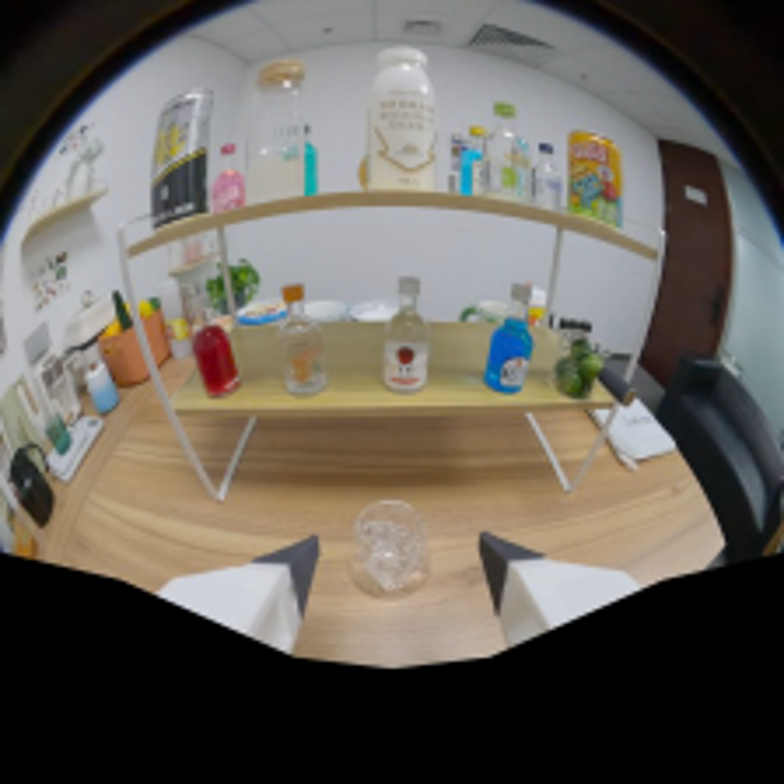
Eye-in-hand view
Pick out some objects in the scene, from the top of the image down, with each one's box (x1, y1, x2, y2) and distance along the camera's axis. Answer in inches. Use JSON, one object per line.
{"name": "clear glass bottle", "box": [486, 102, 532, 200], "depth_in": 6.2}
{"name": "clear glass bottle", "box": [210, 144, 245, 214], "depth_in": 9.5}
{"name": "clear glass bottle", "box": [532, 144, 564, 210], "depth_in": 9.5}
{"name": "two-tier shelf rack", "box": [119, 192, 665, 500], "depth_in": 11.1}
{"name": "green plant", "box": [206, 259, 262, 308], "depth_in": 49.0}
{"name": "clear glass bottle", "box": [385, 276, 430, 392], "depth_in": 9.6}
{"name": "clear glass bottle", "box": [280, 284, 326, 396], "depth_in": 9.2}
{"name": "blue liquor bottle", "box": [483, 284, 536, 392], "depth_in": 9.9}
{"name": "clear glass bottle", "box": [192, 308, 242, 396], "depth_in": 9.6}
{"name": "glass jar", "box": [553, 318, 606, 399], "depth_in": 10.0}
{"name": "white notebook", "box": [592, 399, 676, 458], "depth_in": 16.8}
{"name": "clear glass cup", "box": [350, 500, 430, 598], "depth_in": 9.2}

